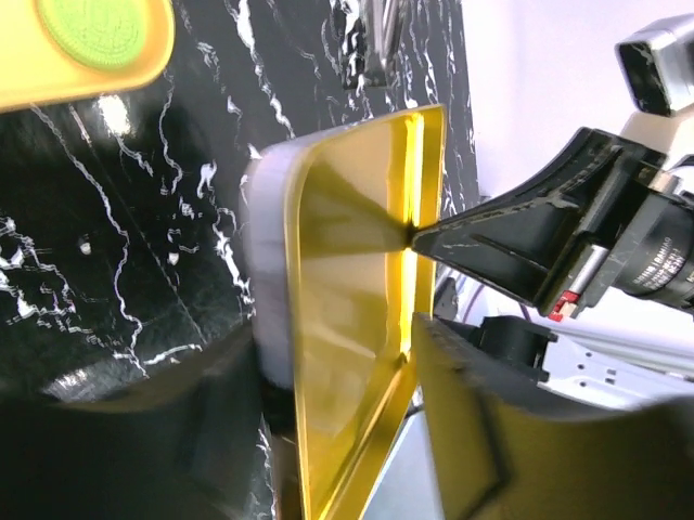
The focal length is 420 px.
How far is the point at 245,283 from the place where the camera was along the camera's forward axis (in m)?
0.297

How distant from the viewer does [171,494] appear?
88 millimetres

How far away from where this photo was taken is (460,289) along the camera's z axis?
2.175 ft

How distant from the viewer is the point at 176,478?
9.0 centimetres

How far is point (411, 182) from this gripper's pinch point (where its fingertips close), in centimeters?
12.4

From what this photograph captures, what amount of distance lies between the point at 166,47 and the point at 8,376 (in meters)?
0.173

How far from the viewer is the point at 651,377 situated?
1.507 ft

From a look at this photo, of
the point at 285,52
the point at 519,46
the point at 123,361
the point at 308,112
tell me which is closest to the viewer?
the point at 123,361

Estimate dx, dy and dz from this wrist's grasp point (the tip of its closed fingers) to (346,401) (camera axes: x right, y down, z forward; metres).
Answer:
(0.001, 0.046, 0.052)

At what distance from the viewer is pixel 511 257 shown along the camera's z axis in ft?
0.807

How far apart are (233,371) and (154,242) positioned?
15.5cm

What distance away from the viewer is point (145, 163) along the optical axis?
226 mm

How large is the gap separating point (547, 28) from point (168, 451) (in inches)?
25.13

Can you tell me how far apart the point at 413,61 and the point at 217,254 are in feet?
1.052

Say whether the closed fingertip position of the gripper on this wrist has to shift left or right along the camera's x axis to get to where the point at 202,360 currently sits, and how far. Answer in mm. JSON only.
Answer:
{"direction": "left", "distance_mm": 36}

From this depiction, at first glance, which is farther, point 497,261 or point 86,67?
point 497,261

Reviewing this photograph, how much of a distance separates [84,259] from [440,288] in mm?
467

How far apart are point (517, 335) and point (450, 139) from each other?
10.60 inches

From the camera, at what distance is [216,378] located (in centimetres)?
10.2

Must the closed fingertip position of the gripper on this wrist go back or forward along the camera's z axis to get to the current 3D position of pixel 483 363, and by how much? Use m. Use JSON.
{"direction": "back", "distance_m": 0.044}

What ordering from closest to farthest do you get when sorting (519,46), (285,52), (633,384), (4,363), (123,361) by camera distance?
(4,363) < (123,361) < (285,52) < (633,384) < (519,46)

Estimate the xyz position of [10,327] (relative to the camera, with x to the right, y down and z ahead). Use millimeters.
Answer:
(-150, 28, 185)

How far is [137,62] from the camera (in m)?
0.205

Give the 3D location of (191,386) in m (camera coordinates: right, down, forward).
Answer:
(-0.037, 0.029, 0.099)

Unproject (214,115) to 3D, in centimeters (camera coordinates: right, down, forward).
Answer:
(-8.2, -9.1, 25.7)

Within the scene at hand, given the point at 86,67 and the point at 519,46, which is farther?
the point at 519,46
